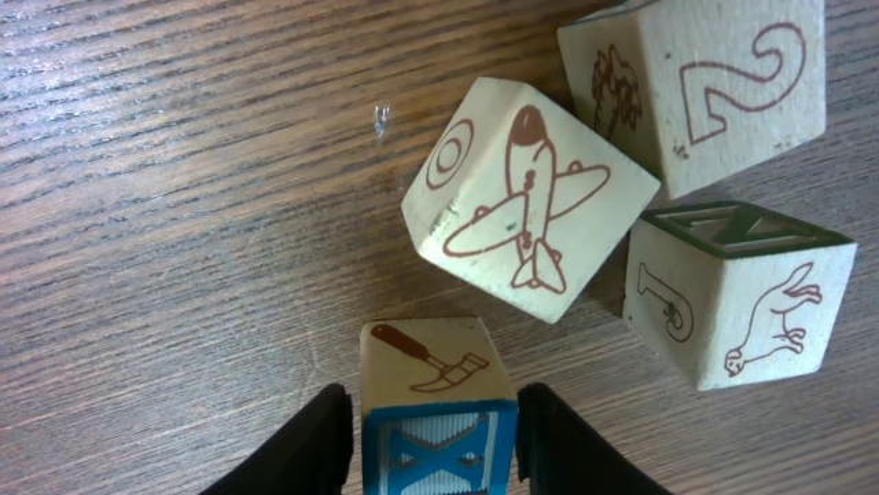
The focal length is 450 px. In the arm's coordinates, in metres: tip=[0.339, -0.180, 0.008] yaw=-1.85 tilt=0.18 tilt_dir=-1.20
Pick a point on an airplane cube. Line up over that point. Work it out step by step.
Airplane cube: at (526, 200)
Going straight down, the gripper lands at: (436, 406)
Gap right in the image ≈ 0.012 m
Gap up in the image ≈ 0.048 m
Image right, in the arm's axes = (cos(yaw), sin(yaw)) = (cos(-1.85), sin(-1.85)) = (-0.276, -0.961)
Image up, in the arm's axes = (-sin(yaw), cos(yaw)) = (0.961, -0.276)
Move = gap right × image right + gap up × image up = 0.012 × (-0.276, -0.961) + 0.048 × (0.961, -0.276) = (0.043, -0.025) m
Target = tip + move = (0.339, -0.180) + (0.043, -0.025) = (0.382, -0.205) m
Length of the move = √(0.043² + (-0.025)²) = 0.050 m
Lined up to begin with (within 0.02 m)? 0.050 ≥ 0.02, so no
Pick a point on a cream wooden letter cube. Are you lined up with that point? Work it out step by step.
Cream wooden letter cube: at (736, 275)
Going straight down, the gripper lands at: (436, 406)
Gap right in the image ≈ 0.054 m
Gap up in the image ≈ 0.033 m
Image right, in the arm's axes = (cos(yaw), sin(yaw)) = (cos(-1.85), sin(-1.85)) = (-0.276, -0.961)
Image up, in the arm's axes = (-sin(yaw), cos(yaw)) = (0.961, -0.276)
Move = gap right × image right + gap up × image up = 0.054 × (-0.276, -0.961) + 0.033 × (0.961, -0.276) = (0.017, -0.061) m
Target = tip + move = (0.339, -0.180) + (0.017, -0.061) = (0.356, -0.241) m
Length of the move = √(0.017² + (-0.061)²) = 0.063 m
Lined up (within 0.02 m)? 0.063 ≥ 0.02, so no
